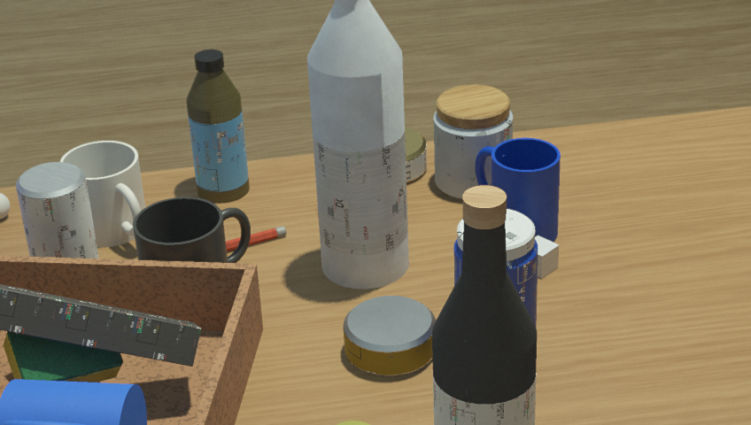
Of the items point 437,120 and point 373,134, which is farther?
point 437,120

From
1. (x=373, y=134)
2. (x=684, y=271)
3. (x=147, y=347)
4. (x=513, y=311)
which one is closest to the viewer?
(x=513, y=311)

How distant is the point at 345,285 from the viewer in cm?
143.5

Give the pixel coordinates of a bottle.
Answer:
(217, 132)

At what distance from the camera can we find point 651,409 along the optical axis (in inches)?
49.63

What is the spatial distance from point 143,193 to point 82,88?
6.355 ft

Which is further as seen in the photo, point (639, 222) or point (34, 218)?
point (639, 222)

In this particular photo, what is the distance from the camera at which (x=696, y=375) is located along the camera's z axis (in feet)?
4.26

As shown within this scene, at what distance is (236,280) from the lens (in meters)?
1.34

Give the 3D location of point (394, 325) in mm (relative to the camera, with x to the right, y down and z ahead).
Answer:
(17, 102, 1320)

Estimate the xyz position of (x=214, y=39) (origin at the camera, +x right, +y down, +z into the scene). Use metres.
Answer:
(-0.406, -0.438, 3.679)

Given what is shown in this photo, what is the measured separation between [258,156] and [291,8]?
78.2 centimetres

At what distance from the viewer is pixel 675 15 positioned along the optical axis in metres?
3.69

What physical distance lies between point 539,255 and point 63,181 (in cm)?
46.6

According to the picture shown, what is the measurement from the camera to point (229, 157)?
1.55m

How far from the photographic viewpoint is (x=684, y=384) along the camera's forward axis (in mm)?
1287

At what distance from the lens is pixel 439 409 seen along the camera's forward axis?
107.1cm

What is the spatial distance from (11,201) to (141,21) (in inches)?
88.58

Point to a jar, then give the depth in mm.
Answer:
[468,134], 1517 mm
